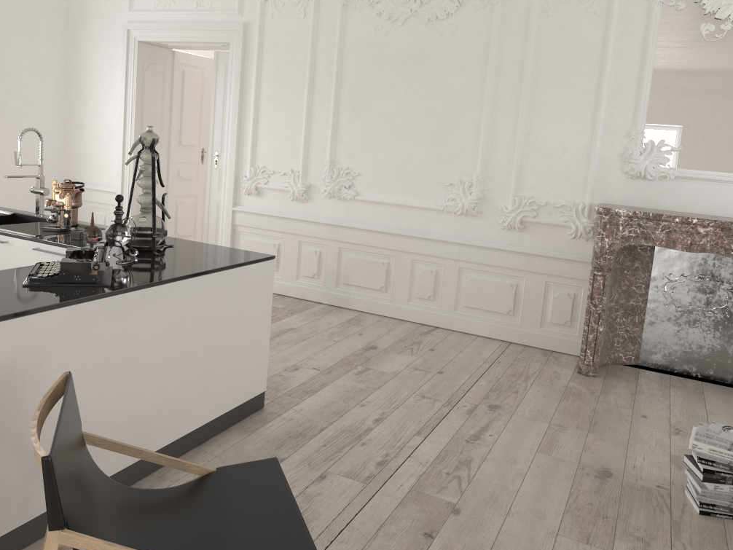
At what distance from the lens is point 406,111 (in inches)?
218

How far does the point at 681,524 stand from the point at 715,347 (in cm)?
239

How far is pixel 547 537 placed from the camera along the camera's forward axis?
2752 mm

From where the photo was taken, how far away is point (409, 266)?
573 cm

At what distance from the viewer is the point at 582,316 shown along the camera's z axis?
516cm

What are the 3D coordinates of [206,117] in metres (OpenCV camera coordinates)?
(-1.98, -1.94, 7.83)

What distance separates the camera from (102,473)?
2092mm

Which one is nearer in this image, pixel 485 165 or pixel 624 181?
pixel 624 181

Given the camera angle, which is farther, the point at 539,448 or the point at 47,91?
the point at 47,91

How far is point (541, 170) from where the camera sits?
16.8 ft

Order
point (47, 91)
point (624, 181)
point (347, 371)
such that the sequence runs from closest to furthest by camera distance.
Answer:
point (347, 371), point (624, 181), point (47, 91)

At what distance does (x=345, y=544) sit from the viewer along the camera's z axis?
2588mm

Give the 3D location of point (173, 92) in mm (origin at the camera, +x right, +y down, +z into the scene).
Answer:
(-2236, -2111, 7301)

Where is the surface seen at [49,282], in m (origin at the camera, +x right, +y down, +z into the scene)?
(-1.25, 0.03, 2.55)

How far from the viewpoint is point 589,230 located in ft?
16.4

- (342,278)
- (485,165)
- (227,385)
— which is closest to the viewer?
(227,385)

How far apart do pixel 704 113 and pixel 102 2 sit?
604cm

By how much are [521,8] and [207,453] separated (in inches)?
159

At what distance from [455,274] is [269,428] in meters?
2.56

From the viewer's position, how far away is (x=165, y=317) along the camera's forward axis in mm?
2847

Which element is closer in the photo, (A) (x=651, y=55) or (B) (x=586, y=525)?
(B) (x=586, y=525)

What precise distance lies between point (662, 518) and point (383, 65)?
161 inches

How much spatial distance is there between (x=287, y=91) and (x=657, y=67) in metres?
3.21
